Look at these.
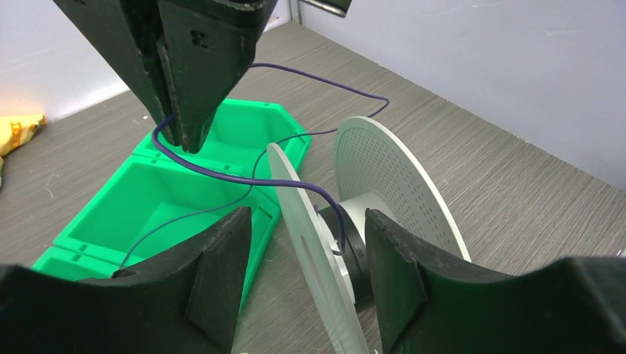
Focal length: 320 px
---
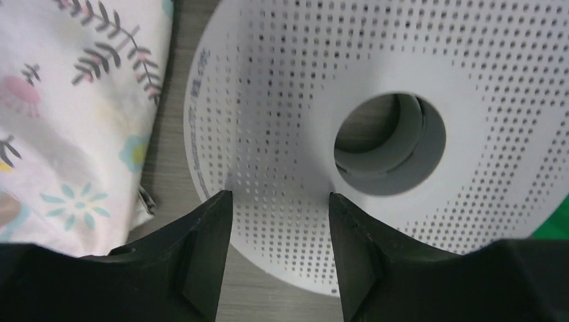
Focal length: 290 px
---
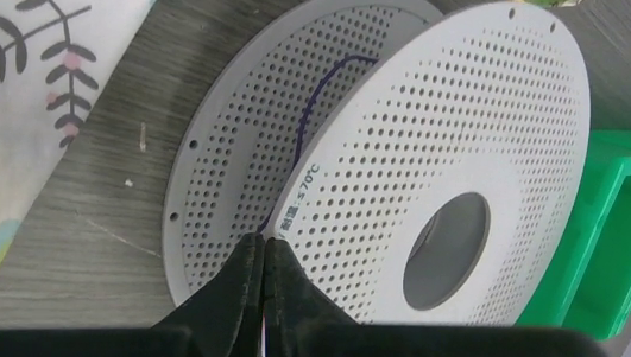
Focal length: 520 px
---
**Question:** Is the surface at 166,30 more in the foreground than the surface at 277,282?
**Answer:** nope

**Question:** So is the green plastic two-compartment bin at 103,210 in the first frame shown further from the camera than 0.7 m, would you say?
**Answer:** nope

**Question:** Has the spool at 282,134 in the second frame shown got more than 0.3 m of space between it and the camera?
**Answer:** nope

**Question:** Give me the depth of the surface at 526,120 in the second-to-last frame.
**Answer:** 0.133 m

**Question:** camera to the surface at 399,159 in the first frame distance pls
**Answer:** 0.184 m

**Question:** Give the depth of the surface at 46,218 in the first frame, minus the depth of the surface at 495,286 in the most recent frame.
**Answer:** 0.165 m

